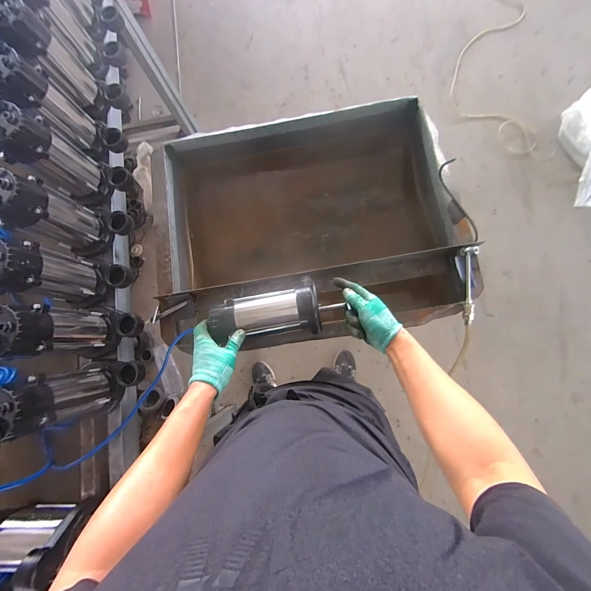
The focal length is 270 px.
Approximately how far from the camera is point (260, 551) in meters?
0.198

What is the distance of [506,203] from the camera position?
134.8 cm

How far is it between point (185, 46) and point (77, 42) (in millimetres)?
1285

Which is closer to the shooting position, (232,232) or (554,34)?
(232,232)

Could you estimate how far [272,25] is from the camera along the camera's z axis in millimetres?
1591

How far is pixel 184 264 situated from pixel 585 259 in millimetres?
1825

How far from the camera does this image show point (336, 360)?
4.353ft

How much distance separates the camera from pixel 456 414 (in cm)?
37.4

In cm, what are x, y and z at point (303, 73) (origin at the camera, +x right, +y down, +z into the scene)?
(4.7, -131.7, 158.7)

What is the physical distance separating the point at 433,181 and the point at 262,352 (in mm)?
1080

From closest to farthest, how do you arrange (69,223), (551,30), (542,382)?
(69,223)
(542,382)
(551,30)

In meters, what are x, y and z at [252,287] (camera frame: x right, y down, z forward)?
(-0.104, -0.019, 0.650)

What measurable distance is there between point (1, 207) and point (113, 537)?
0.562m

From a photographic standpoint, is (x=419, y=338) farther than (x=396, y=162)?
Yes

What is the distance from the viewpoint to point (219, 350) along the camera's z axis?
1.651ft

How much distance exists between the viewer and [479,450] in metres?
0.339

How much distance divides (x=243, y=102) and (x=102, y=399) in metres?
1.688

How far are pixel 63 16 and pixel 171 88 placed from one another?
65.7 centimetres

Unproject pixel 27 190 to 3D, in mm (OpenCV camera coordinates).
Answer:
(-492, -192, 491)

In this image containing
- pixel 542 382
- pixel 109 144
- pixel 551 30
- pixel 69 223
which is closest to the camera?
pixel 69 223

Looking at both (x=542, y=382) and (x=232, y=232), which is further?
(x=542, y=382)

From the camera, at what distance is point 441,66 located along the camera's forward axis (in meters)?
1.468

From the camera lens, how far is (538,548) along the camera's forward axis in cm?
20.9
